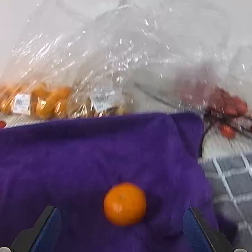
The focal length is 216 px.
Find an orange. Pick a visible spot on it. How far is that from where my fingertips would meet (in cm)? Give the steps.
Where the fingertips would meet: pixel (124, 214), depth ≈ 12.9 cm
Orange: pixel (124, 204), depth ≈ 18.9 cm
Ahead = object depth − fingertip depth = 18.9 − 12.9 = 6.0 cm
Right of the fingertips ≈ 0.1 cm
Down from the fingertips ≈ 0.8 cm
Distance = √(ahead² + right² + down²) = √(6.0² + 0.1² + 0.8²) = 6.1 cm
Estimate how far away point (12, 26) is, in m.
0.35
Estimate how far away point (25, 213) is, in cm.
21.7
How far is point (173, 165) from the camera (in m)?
0.23
